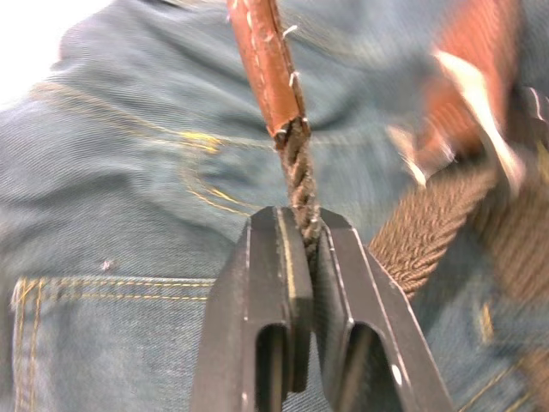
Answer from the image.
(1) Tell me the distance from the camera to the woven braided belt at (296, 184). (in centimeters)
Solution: 7.8
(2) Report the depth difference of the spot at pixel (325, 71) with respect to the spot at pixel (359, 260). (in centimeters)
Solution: 17.2
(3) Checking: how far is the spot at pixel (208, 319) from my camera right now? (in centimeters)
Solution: 6.3
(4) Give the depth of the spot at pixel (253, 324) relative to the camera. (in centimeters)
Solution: 5.8
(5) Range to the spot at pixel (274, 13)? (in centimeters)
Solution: 7.3
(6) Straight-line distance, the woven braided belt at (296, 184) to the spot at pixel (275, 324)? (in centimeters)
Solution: 3.3
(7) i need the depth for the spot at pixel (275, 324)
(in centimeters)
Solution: 5.8
